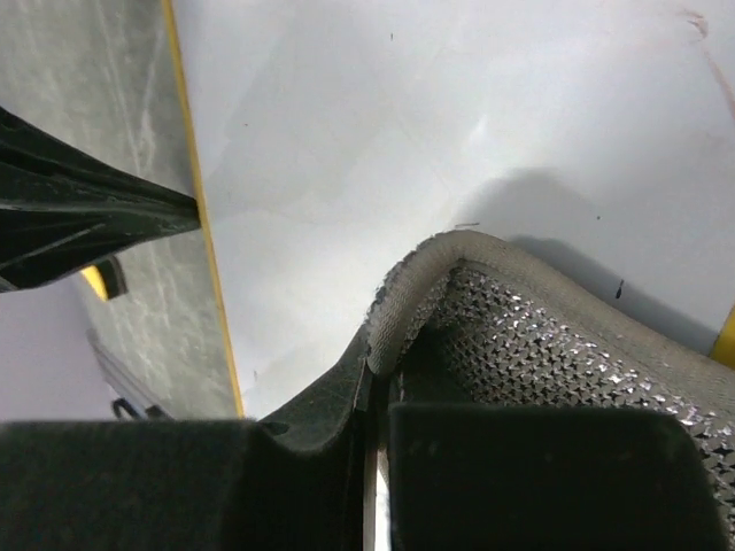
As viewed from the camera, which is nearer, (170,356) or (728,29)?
(728,29)

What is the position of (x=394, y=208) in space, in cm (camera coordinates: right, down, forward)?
(0.8, -1.9, 14.4)

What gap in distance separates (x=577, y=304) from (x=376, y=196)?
7.0 cm

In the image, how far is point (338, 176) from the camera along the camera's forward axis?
15.8 cm

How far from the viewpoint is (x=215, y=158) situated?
216 mm

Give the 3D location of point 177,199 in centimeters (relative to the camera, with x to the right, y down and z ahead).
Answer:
(-8.6, -3.5, 23.5)

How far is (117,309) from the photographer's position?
0.493 metres

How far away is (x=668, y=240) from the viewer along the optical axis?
9.0 cm

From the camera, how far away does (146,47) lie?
22.9cm

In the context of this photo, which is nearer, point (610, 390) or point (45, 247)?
point (610, 390)

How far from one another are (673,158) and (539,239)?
34 mm

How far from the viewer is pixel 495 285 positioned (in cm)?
10.9

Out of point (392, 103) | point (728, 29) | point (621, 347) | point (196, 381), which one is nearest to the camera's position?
point (728, 29)

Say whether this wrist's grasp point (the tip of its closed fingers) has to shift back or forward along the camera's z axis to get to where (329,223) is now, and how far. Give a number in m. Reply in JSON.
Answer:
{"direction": "forward", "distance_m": 0.023}

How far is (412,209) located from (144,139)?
0.635 ft

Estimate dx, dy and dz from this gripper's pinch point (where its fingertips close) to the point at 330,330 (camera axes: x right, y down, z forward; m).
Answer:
(-0.023, 0.004, 0.051)

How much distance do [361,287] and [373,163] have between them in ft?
0.153

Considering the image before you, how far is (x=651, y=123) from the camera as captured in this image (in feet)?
0.279

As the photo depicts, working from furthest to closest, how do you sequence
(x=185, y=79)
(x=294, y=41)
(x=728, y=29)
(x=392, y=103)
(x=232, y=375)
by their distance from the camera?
(x=232, y=375), (x=185, y=79), (x=294, y=41), (x=392, y=103), (x=728, y=29)

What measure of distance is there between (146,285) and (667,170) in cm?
36.5

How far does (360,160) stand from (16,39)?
37.4cm

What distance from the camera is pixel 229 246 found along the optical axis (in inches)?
9.58

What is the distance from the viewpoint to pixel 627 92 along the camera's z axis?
0.086 m

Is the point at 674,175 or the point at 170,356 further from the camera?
the point at 170,356

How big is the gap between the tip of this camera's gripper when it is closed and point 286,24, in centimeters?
9.8

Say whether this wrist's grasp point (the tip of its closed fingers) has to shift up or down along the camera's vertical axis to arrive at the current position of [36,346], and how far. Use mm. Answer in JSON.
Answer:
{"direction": "down", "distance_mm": 66}

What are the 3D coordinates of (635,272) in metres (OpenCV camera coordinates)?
(0.055, -0.001, 0.097)
